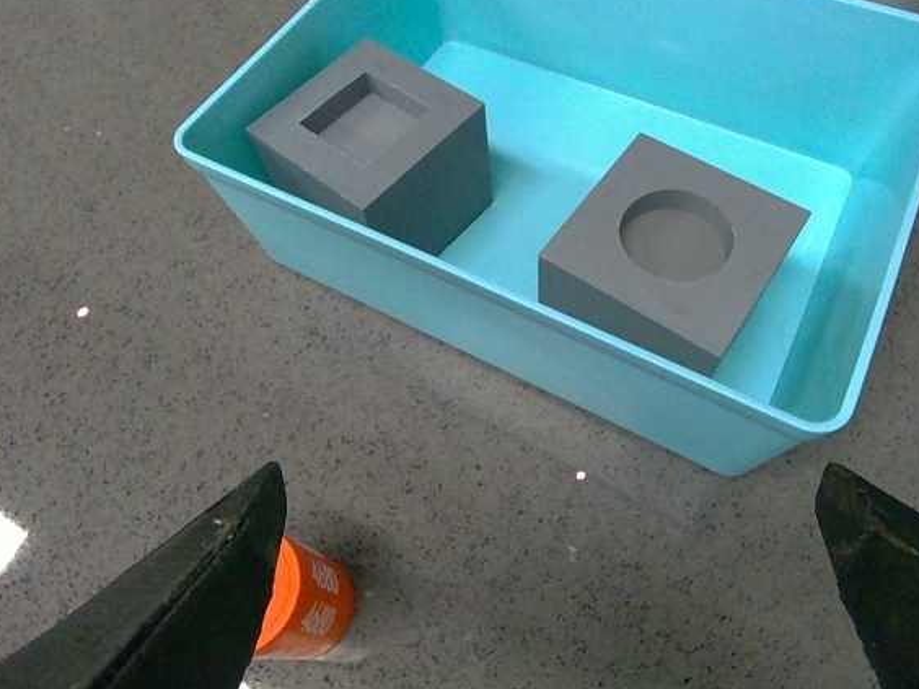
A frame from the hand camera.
<question>Which word, left or right, makes 'the orange cylinder at (308,616) is not to the ___ of the gripper' false from the camera's view?</question>
<answer>Left.</answer>
<question>A scan reads the image's pixels row by row starting from the top. Which does it reach first, the orange cylinder at (308,616) or the gray cube at (377,140)?</question>
<answer>The gray cube.</answer>
<question>If the image were mirrored left to right before planning, on which side, left or right, would the orange cylinder at (308,616) appear?</question>
<answer>Right.</answer>
